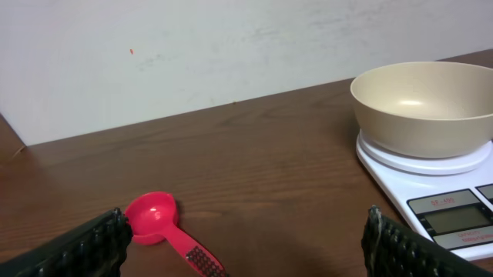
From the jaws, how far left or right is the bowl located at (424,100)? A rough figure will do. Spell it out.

Right by twenty-five centimetres

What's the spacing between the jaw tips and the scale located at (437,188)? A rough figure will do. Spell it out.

Twenty-six centimetres

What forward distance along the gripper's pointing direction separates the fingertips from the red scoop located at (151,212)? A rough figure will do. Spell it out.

Eighteen centimetres

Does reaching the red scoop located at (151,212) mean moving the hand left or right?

Left

